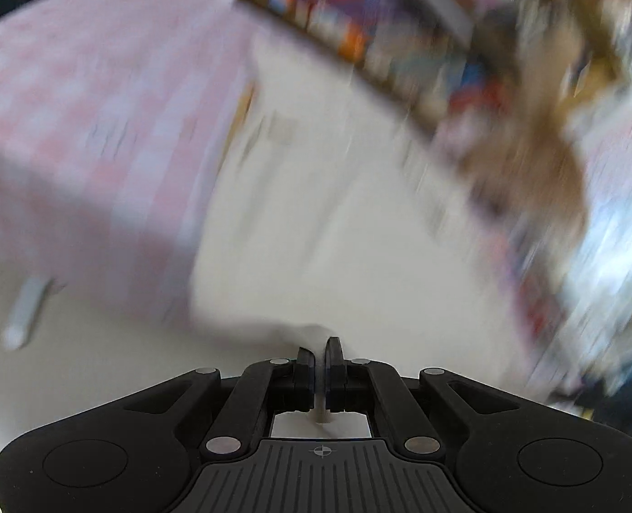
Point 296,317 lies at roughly 27 centimeters from the camera.
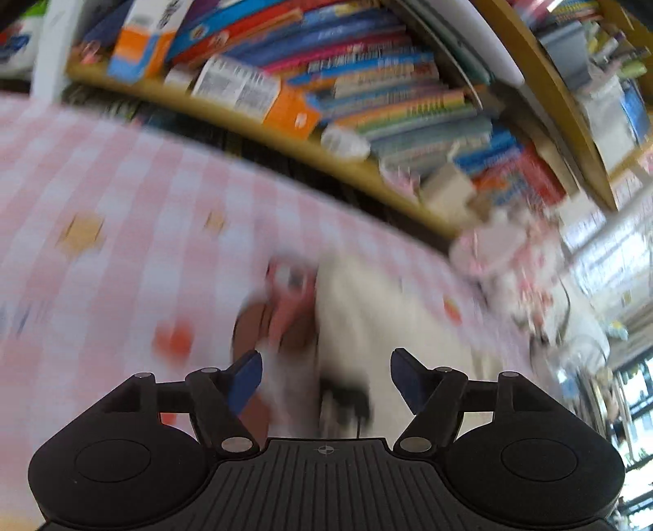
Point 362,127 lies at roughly 38 centimeters from the camera.
